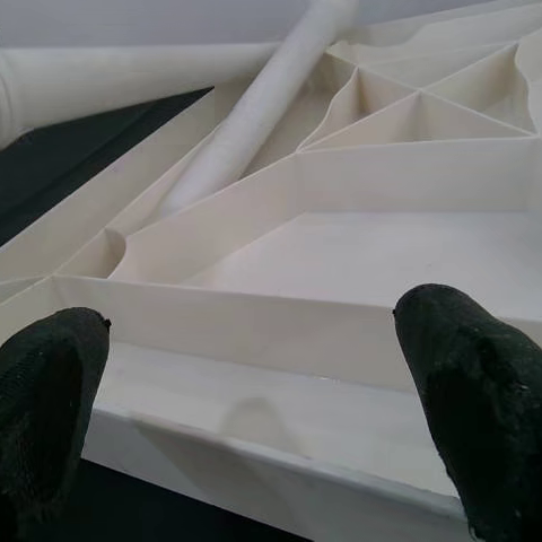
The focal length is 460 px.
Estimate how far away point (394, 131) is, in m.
0.240
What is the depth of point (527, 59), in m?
0.264
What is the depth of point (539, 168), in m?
0.173
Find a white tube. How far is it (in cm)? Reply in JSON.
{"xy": [220, 163], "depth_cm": 24.0}
